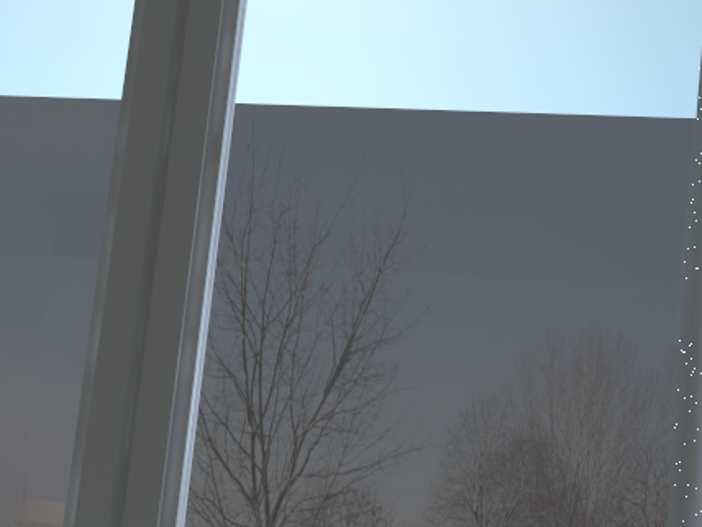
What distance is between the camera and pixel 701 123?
2434mm

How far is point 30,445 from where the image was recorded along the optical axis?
264 cm

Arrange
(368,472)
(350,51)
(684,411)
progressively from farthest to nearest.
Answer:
1. (350,51)
2. (368,472)
3. (684,411)

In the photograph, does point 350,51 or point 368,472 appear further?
point 350,51

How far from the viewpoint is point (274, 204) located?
266 centimetres

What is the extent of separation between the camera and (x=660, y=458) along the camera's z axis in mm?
2436

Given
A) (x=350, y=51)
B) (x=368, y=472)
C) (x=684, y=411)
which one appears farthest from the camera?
(x=350, y=51)

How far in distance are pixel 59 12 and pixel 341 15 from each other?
22.3 inches

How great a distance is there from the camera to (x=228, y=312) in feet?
8.62

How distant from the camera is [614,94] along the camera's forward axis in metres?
2.59

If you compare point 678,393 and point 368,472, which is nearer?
point 678,393

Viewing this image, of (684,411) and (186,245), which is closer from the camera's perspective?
(684,411)

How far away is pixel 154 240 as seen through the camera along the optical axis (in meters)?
2.70

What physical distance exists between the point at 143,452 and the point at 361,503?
398 millimetres

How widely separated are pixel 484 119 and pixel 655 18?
35 cm

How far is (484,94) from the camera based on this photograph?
263 cm

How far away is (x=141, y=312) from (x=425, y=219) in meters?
0.55

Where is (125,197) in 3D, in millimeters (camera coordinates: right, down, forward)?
(-419, -122, 2676)

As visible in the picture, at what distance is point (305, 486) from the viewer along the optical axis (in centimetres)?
253

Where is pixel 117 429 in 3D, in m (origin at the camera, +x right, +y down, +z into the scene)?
(-0.42, 0.30, 2.58)

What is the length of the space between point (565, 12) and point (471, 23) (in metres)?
0.17

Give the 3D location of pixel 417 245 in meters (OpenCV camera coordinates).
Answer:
(0.12, -0.03, 2.59)

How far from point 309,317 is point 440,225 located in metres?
0.29
